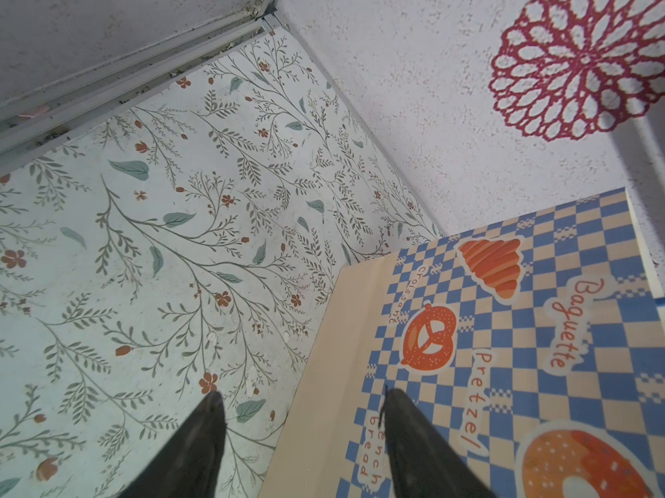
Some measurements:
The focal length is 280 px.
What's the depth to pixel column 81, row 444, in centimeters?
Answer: About 19.2 centimeters.
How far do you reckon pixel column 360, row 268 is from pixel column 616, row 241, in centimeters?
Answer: ~23.2 centimeters
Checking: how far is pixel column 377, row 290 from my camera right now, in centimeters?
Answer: Estimated at 31.6 centimeters.
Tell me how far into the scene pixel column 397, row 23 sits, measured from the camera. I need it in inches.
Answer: Estimated at 17.3 inches.
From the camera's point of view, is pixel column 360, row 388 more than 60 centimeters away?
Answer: no
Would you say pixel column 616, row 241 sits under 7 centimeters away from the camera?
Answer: no
